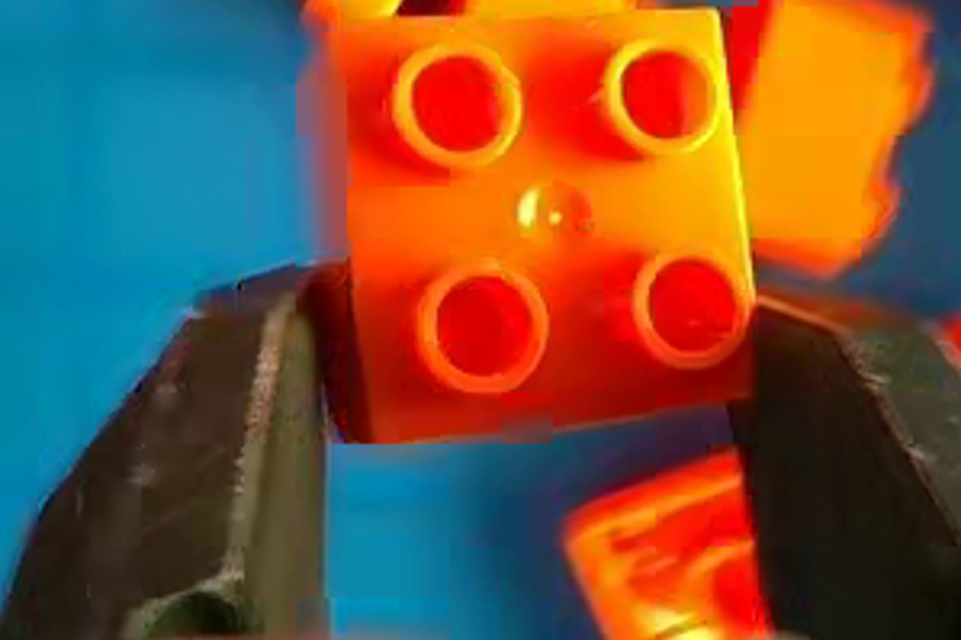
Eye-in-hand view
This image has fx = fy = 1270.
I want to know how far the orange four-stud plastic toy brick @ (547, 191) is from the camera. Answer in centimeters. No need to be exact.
Estimated at 10 cm.

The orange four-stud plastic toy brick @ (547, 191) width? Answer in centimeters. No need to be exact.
3 cm, roughly.

